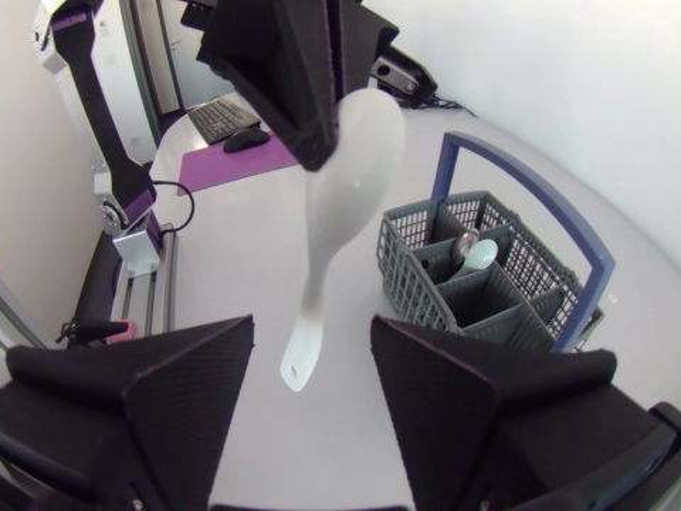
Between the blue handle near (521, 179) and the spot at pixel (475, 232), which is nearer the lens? The blue handle near (521, 179)
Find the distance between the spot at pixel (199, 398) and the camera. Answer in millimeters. 67 mm
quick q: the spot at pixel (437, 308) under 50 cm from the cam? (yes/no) Yes
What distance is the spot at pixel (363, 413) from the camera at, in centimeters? 30.2 cm
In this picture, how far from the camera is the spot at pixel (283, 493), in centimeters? 24.0 cm
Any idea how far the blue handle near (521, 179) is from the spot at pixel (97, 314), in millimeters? 1961 mm
